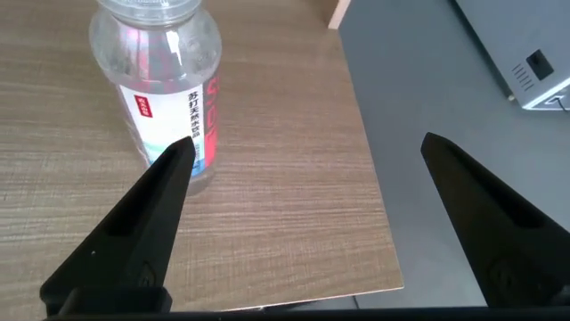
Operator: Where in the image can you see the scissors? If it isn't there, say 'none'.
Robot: none
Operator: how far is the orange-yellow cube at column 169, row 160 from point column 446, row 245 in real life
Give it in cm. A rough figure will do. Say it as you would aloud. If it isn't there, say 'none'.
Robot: none
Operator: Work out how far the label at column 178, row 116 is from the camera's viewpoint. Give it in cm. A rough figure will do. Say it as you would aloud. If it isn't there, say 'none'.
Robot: Fourteen centimetres
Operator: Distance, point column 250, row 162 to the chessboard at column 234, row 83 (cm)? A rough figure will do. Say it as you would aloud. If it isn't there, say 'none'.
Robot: none
